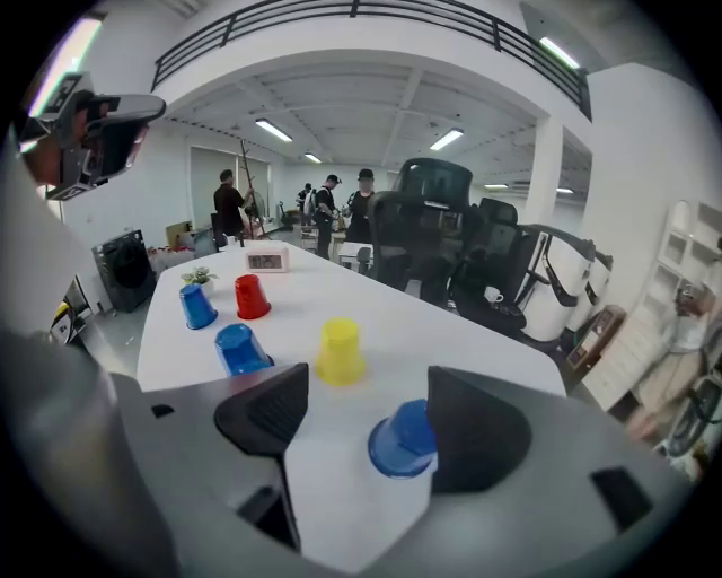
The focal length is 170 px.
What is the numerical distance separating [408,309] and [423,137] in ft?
13.51

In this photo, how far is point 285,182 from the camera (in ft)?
16.75

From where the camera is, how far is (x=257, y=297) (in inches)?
11.88

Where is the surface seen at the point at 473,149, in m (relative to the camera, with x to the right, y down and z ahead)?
(2.298, -2.934, 2.740)

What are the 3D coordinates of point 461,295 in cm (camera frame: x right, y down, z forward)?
(64.5, 7.5, 107.0)

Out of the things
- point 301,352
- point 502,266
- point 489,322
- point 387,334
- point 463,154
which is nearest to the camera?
point 301,352

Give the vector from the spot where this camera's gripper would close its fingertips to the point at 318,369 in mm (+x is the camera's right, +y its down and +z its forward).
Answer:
(-64, 71, 118)

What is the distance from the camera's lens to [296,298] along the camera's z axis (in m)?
0.39

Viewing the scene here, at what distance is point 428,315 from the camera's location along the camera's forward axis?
0.38 m

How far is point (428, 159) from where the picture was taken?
20.34 inches

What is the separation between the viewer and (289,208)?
5.31 m

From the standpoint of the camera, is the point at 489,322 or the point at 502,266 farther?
the point at 502,266

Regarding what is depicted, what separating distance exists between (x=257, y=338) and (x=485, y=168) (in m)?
5.72

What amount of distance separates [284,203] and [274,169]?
1207mm

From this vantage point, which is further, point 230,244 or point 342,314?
point 230,244

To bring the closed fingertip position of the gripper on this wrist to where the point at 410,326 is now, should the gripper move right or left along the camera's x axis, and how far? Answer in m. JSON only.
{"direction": "right", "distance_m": 0.094}

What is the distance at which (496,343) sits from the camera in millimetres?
298

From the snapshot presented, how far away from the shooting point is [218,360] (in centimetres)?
20.3

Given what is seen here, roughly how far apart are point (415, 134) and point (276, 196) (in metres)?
4.77

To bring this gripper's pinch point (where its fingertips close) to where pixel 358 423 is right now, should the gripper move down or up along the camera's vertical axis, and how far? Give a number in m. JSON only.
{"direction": "down", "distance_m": 0.110}

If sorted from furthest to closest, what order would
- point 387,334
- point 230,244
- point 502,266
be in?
point 230,244 → point 502,266 → point 387,334

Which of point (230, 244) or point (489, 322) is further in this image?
point (230, 244)

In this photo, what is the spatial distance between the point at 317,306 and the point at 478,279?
1.31 m

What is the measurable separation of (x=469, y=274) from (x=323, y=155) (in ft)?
17.78

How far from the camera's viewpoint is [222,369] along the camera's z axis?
192 mm

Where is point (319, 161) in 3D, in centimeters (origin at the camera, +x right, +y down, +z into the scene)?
(-151.9, -388.9, 459.4)

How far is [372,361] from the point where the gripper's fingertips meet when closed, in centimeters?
16.1
